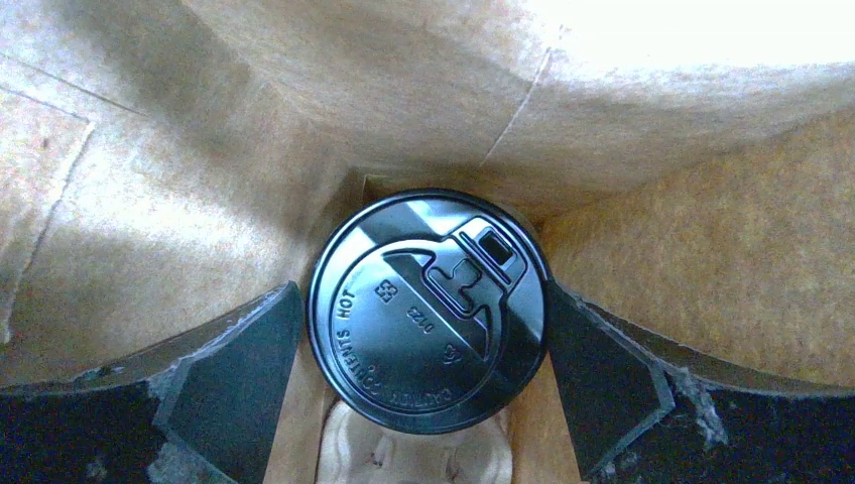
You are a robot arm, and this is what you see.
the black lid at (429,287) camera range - 13.7 cm.
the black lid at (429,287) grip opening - 7.5 cm.
